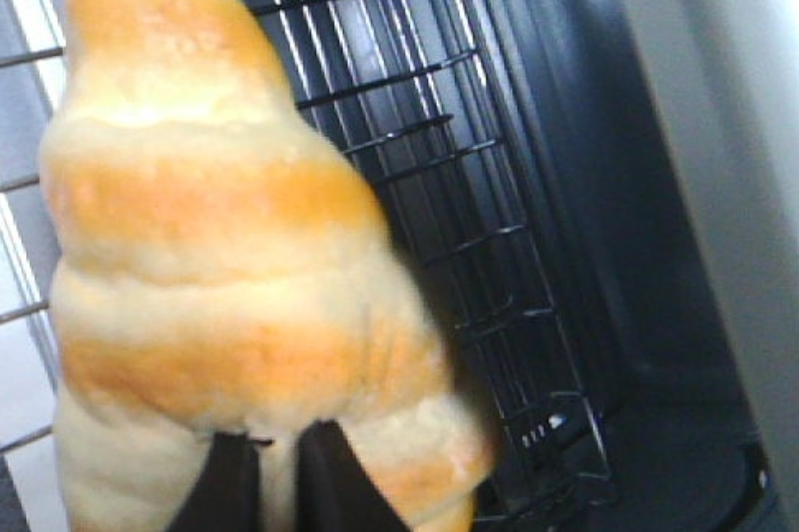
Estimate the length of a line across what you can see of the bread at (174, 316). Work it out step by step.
True size: about 5.6 cm
Edges: (63, 373), (381, 211)
Size in pixels = sqrt((381 - 63)^2 + (373 - 211)^2) = 357 px
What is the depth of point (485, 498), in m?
0.260
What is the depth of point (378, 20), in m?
0.271
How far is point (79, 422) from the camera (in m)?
0.120
